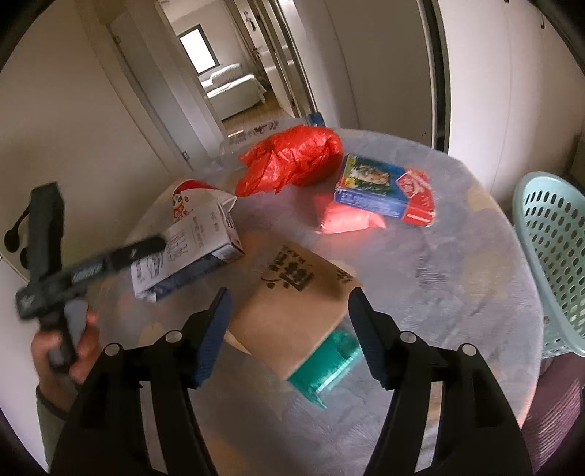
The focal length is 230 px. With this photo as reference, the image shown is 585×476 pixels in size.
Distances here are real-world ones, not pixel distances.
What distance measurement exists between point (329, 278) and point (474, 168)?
733mm

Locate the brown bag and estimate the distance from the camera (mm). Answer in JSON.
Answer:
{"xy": [293, 304], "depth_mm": 132}

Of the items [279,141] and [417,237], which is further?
[279,141]

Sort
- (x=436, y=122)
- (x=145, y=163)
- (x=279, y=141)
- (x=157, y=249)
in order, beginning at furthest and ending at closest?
(x=145, y=163)
(x=436, y=122)
(x=279, y=141)
(x=157, y=249)

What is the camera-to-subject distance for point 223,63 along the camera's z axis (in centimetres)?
359.6

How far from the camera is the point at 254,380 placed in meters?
0.147

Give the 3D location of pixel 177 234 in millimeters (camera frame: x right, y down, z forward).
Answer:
(-116, -4, 206)

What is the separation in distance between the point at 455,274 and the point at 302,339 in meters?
0.128

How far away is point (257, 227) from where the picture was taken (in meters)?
0.244

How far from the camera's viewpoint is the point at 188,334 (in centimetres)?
7.6

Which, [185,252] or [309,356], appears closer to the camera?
[309,356]

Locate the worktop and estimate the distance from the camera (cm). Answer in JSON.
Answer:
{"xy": [457, 256], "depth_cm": 14.9}

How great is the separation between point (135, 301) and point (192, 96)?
2182 millimetres

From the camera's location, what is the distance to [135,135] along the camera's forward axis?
2.522 ft

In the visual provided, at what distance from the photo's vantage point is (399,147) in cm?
24.9

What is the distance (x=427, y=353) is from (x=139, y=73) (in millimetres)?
2477

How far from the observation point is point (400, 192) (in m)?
0.172

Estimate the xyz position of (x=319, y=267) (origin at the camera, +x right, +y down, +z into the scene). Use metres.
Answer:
(0.017, 0.019, 0.141)

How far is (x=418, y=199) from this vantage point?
0.549 ft
